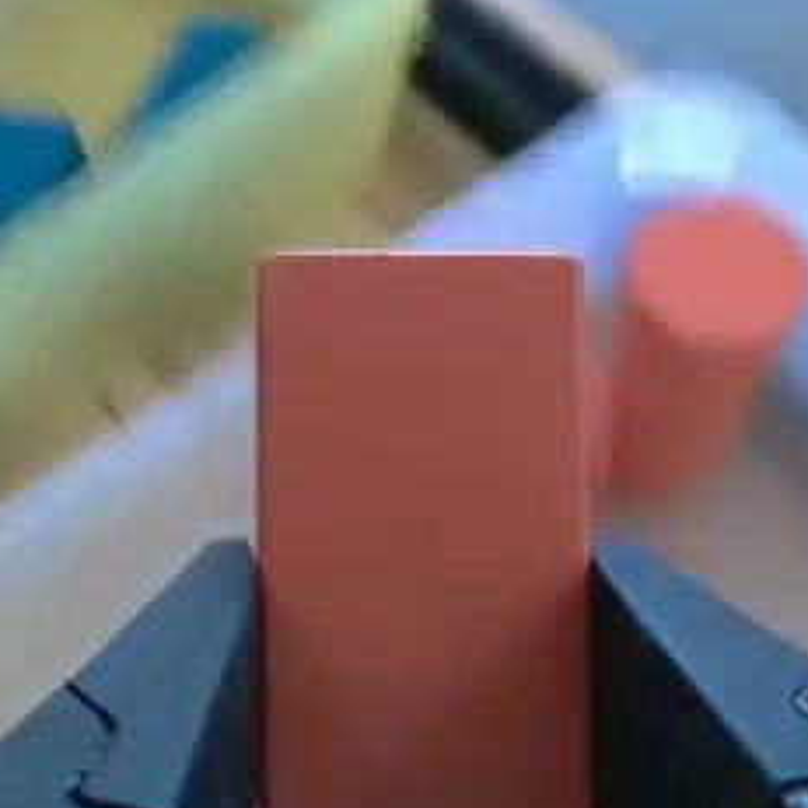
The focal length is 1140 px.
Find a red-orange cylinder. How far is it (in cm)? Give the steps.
Position in the image: (708, 344)
Opposite edges: (613, 335), (775, 362)
Size in the image = sqrt((775 - 613)^2 + (362 - 335)^2) = 164 px
True size ≈ 2.6 cm
Distance from the camera = focal length * true size / size in the image = 1140 * 2.6 / 164 = 18.1 cm
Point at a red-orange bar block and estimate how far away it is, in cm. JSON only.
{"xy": [421, 585], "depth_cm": 9.4}
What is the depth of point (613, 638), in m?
0.087
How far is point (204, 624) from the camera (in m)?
0.085
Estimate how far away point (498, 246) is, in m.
0.201
